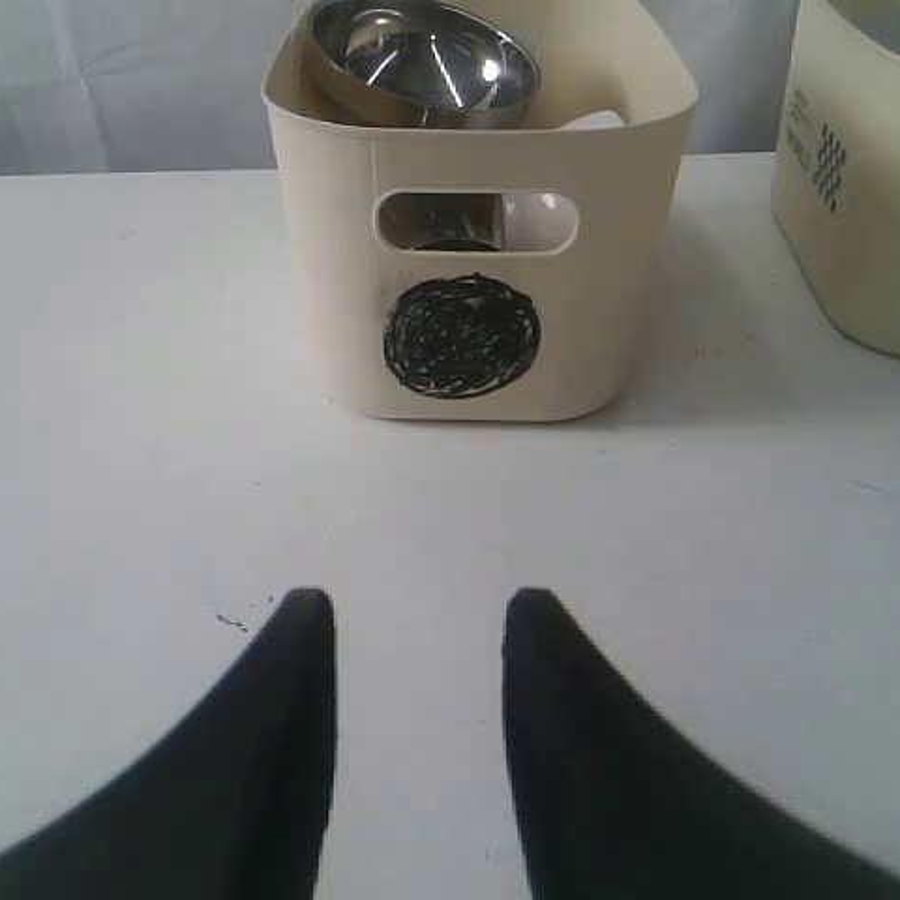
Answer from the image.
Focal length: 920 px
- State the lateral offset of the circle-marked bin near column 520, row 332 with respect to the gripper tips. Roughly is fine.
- Best guess: 2 inches right.
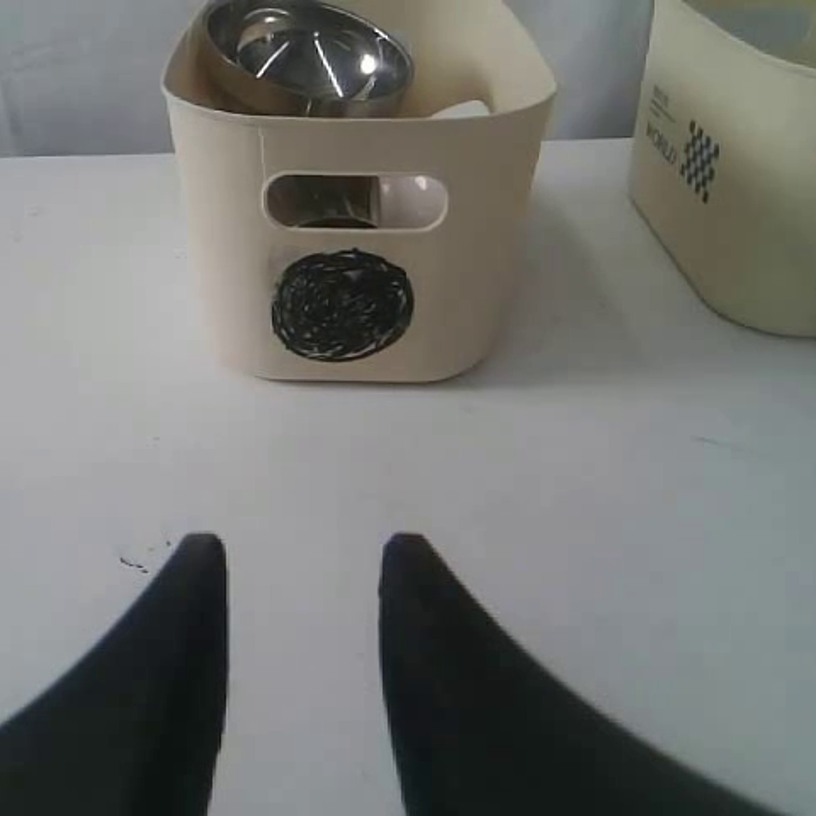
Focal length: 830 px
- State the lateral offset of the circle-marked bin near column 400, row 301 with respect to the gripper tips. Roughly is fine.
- Best guess: 2 inches right.
